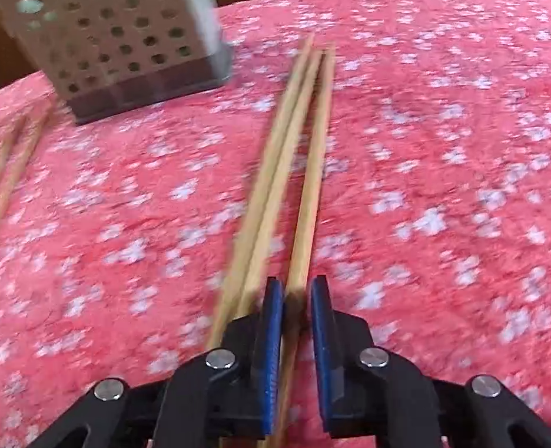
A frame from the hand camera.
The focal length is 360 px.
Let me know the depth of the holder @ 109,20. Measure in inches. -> ~7.1 inches
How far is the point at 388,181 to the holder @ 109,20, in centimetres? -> ~18.7 centimetres
